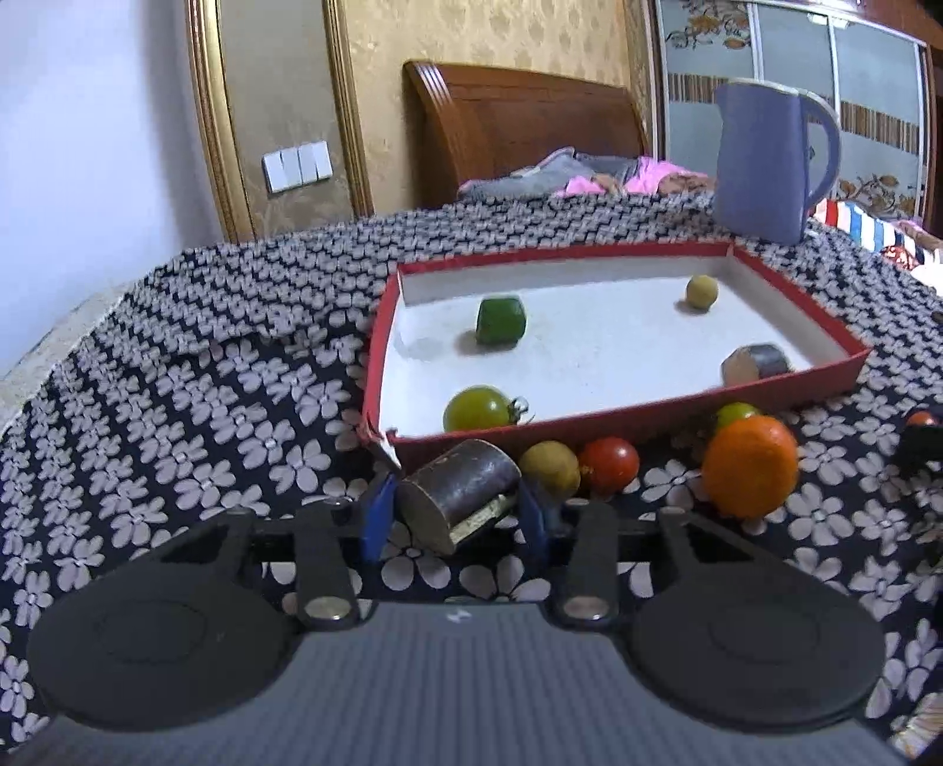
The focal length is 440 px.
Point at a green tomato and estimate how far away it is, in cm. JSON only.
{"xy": [476, 408], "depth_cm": 19.9}
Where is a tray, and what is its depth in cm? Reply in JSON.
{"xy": [613, 355], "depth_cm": 27.1}
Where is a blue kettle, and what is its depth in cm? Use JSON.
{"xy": [764, 198], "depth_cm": 45.4}
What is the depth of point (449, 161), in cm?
113.9
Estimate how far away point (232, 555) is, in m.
0.07
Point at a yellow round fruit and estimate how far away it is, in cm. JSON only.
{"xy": [551, 464], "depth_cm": 17.8}
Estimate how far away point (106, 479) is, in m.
0.21
